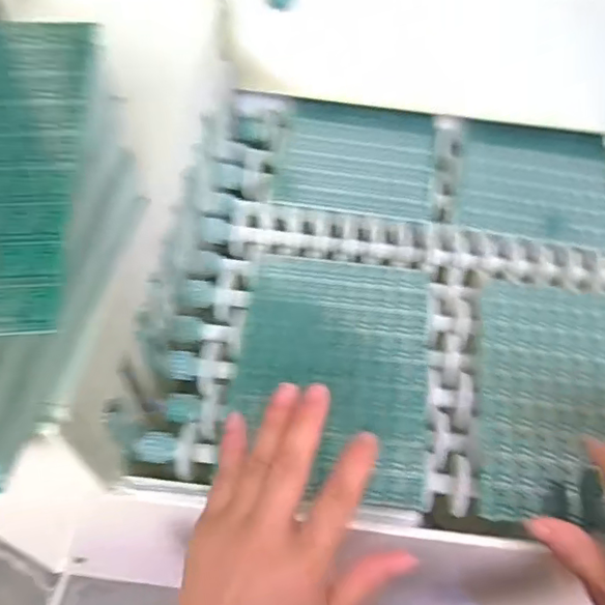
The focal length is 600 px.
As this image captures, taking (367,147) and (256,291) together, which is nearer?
(256,291)

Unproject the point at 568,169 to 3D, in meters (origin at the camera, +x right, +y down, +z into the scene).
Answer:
(0.254, -0.125, 0.586)

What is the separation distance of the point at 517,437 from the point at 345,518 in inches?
6.95

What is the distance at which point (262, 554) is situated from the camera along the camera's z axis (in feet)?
0.897

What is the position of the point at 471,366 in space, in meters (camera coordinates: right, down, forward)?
(0.128, 0.048, 0.448)

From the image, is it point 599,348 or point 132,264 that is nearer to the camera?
point 132,264

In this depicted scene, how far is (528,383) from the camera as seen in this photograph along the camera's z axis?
17.10 inches

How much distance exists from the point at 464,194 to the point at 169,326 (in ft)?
0.952

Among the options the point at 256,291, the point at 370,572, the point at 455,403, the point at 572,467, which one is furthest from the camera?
the point at 256,291

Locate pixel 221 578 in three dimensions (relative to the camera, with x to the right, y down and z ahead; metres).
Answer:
(-0.038, 0.130, 0.271)

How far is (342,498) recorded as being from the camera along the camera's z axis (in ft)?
0.958

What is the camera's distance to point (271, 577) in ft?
0.885

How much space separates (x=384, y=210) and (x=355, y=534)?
292 mm

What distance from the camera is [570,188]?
569 millimetres

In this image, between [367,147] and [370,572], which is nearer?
[370,572]

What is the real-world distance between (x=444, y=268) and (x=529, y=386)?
5.29 inches

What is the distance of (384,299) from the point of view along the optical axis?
0.478 metres

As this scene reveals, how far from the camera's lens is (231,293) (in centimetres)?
49.1

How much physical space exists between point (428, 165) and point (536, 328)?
0.199m

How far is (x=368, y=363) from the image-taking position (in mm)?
444

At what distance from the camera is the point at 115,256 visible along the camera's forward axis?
38.1cm

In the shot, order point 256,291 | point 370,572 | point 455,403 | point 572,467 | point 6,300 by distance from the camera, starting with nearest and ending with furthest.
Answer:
point 6,300 → point 370,572 → point 572,467 → point 455,403 → point 256,291

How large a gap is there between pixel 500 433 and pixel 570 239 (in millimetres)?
211
